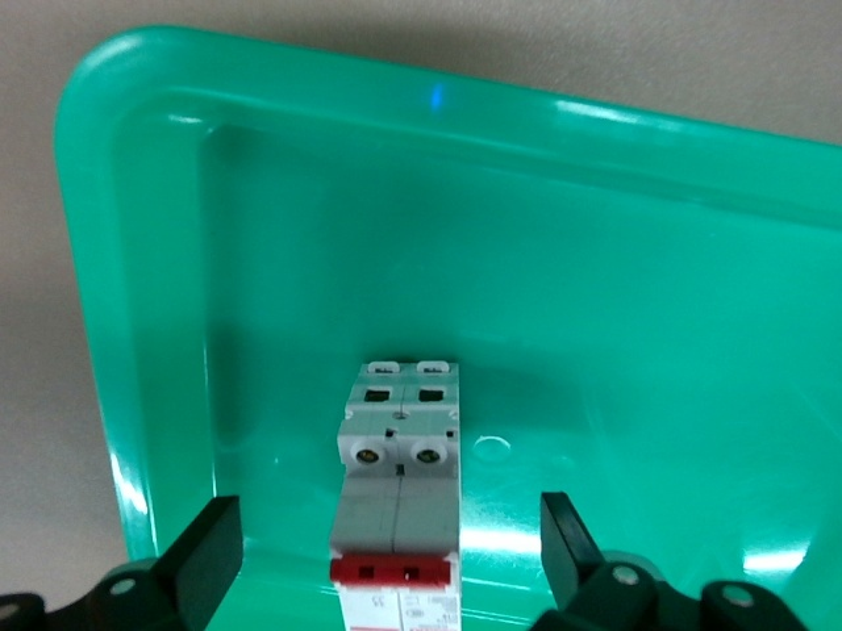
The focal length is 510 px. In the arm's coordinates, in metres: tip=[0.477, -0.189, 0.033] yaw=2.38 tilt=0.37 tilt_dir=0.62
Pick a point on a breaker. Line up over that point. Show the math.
Breaker: pixel (399, 514)
Going straight down, the gripper lands at: (390, 502)
Offset right in the image: about 0.005 m
Offset up in the image: about 0.018 m (measured parallel to the ground, though from here the point appears below the landing spot)
Image right, in the arm's axes = (cos(yaw), sin(yaw)) = (cos(2.38), sin(2.38)) = (-0.724, 0.690)
Image up, in the arm's axes = (-sin(yaw), cos(yaw)) = (-0.690, -0.724)
Move = offset right * image right + offset up * image up = 0.005 * (-0.724, 0.690) + 0.018 * (-0.690, -0.724) = (-0.016, -0.010) m
New position = tip + move = (0.477, -0.189) + (-0.016, -0.010) = (0.461, -0.199) m
Distance to move = sqrt((-0.016)^2 + (-0.010)^2) = 0.019 m
Lined up before the move (within 0.02 m)? 0.019 < 0.02, so yes
